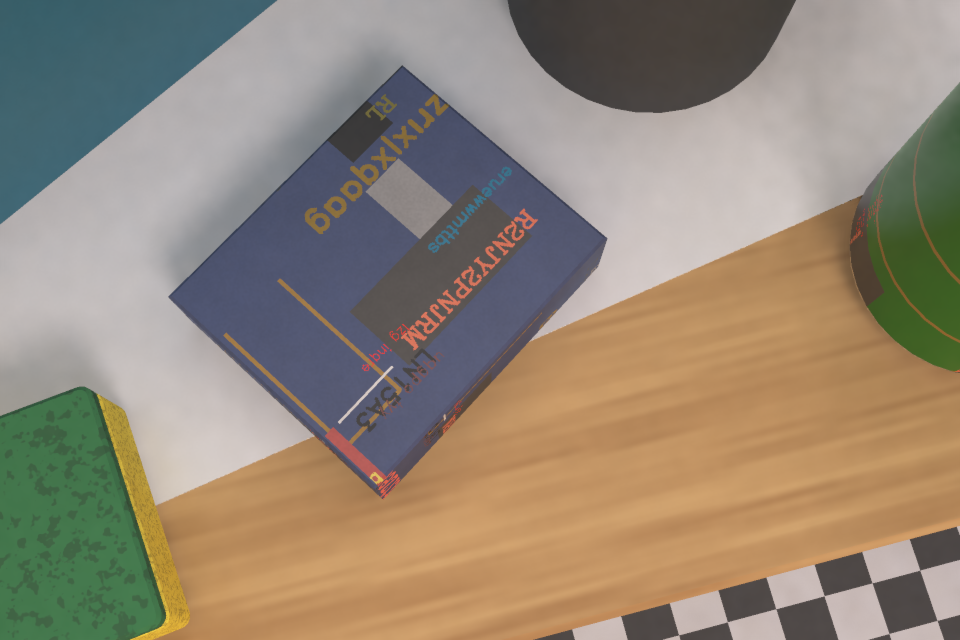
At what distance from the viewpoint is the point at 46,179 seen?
32.1 cm

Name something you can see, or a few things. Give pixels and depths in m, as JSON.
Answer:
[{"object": "box", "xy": [391, 279], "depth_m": 0.290}]

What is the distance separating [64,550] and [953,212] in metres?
0.211

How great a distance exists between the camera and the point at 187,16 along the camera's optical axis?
31.1cm

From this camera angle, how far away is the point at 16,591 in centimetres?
26.7

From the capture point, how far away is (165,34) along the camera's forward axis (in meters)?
0.310

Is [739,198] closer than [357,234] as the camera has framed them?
No

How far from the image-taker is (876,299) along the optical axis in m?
0.302

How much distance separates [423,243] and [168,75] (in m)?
0.094

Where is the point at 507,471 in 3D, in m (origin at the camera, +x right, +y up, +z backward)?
(0.007, -0.039, -0.305)

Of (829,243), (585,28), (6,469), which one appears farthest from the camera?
(829,243)

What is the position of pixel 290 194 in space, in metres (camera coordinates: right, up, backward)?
(-0.048, 0.032, -0.295)

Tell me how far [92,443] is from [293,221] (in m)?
0.072

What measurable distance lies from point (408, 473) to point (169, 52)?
0.131m

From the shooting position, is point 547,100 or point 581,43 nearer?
point 581,43

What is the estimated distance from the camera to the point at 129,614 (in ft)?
0.873

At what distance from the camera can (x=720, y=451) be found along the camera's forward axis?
0.306 metres

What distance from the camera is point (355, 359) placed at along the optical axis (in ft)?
0.934
